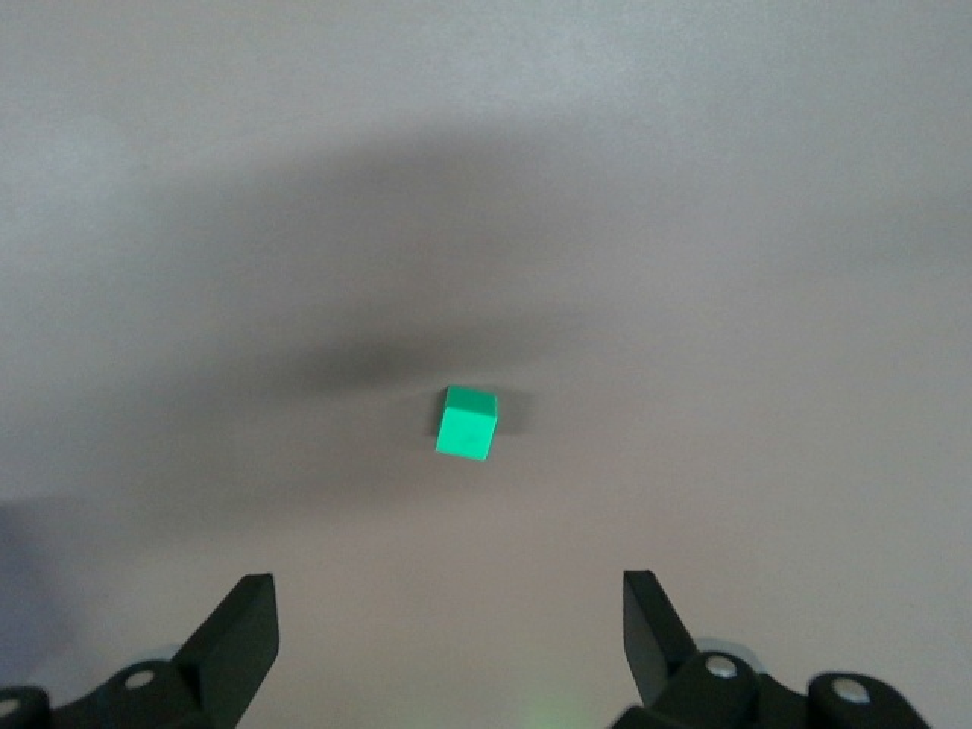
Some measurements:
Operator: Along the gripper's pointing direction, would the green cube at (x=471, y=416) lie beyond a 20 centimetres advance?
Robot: yes
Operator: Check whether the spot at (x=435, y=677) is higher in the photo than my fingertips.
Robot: no
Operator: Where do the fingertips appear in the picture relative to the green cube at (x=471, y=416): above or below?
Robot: below
